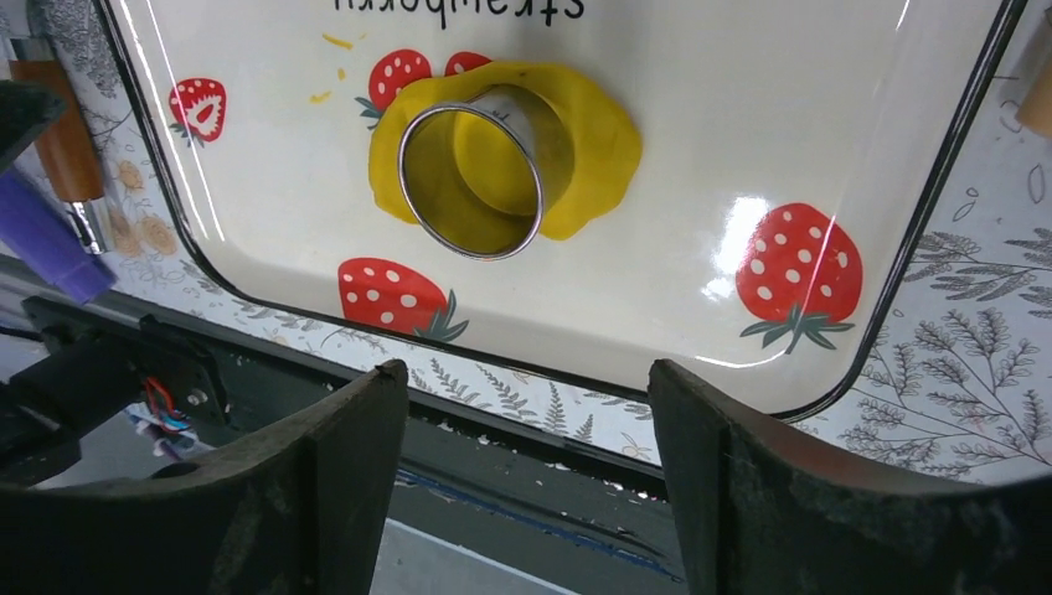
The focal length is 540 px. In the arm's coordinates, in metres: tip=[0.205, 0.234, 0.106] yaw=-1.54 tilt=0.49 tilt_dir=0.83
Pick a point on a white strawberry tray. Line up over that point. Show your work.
White strawberry tray: at (790, 98)
Spot straight below the gripper: (614, 234)
Offset right in the picture ≈ 0.057 m
Offset up in the picture ≈ 0.058 m
Picture right, in the arm's axes = (cos(yaw), sin(yaw)) = (cos(-1.54), sin(-1.54)) = (0.031, -1.000)
Picture up, in the arm's axes = (-sin(yaw), cos(yaw)) = (1.000, 0.031)
Move = offset right × picture right + offset up × picture up = 0.057 × (0.031, -1.000) + 0.058 × (1.000, 0.031) = (0.060, -0.055) m
Goal = tip + move = (0.205, 0.234) + (0.060, -0.055) = (0.265, 0.179) m
Length of the move = √(0.060² + (-0.055)²) = 0.081 m
Lined up already (within 0.02 m)? 0.081 ≥ 0.02, so no
